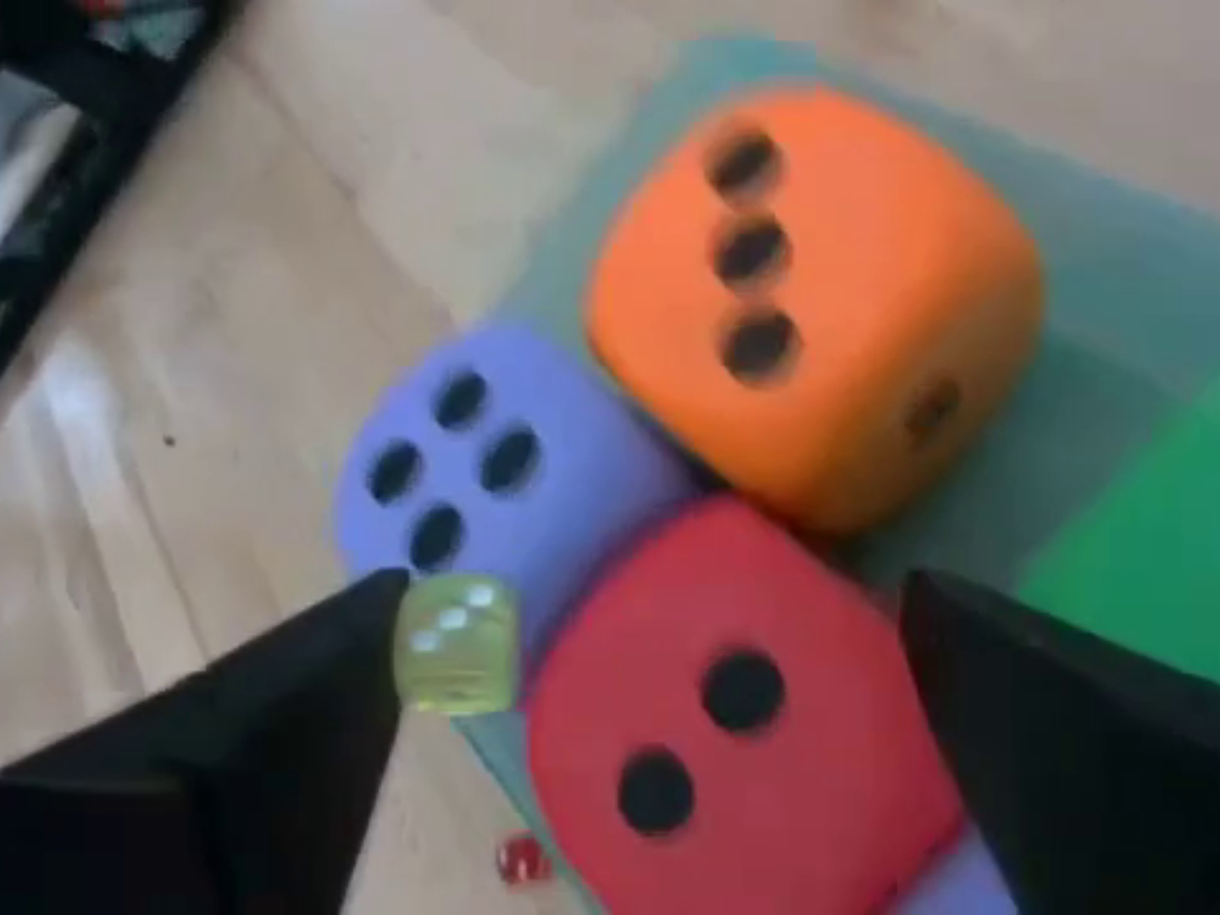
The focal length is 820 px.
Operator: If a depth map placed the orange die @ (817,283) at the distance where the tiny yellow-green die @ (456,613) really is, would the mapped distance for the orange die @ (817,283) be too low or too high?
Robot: Too low
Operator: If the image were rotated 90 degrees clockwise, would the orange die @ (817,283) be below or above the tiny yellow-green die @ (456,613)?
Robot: Below
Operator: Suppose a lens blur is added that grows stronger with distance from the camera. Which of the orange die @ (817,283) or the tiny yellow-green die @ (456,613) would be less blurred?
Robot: The tiny yellow-green die
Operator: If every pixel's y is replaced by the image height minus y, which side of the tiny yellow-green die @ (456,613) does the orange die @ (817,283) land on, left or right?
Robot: Right
